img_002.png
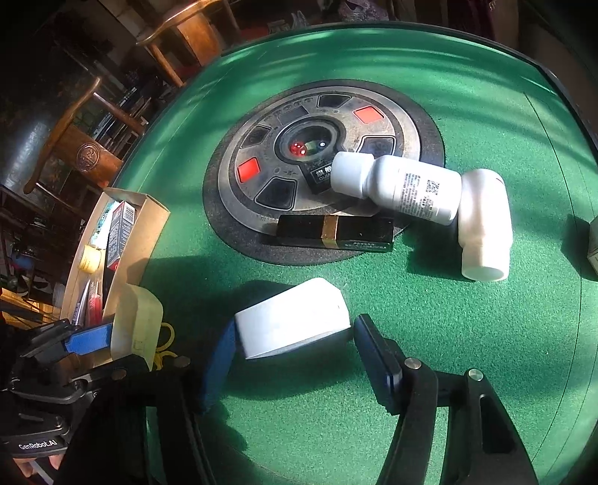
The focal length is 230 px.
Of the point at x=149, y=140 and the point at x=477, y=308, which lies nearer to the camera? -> Looks like the point at x=477, y=308.
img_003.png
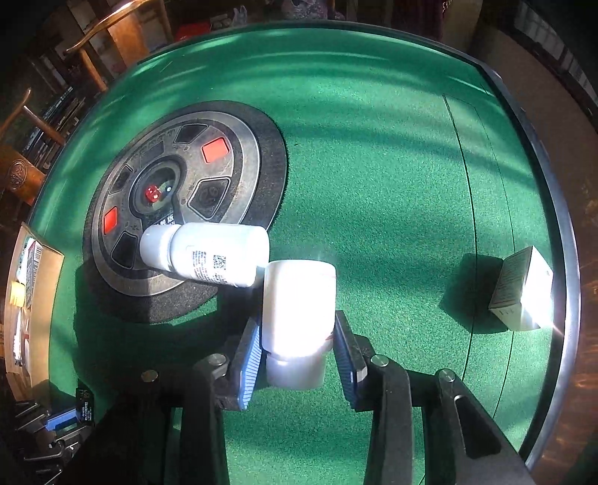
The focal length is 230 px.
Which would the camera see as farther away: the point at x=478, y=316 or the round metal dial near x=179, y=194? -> The round metal dial near x=179, y=194.
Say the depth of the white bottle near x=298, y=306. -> It's about 3.8 in away.
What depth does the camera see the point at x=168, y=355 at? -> It's roughly 5.1 in from the lens.
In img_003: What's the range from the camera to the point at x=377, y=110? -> That's 6.8 in.
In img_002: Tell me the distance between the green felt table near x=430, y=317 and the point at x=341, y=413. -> Roughly 3.0 in in a straight line.
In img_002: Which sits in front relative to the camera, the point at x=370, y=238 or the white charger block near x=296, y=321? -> I'd say the white charger block near x=296, y=321.
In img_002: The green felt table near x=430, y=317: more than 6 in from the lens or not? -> No.
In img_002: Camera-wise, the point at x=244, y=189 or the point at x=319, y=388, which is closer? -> The point at x=319, y=388 is closer to the camera.
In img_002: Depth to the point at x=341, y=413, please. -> Maybe 4.4 in.
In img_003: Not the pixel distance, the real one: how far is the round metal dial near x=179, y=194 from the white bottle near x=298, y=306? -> Straight line: 5.3 in.
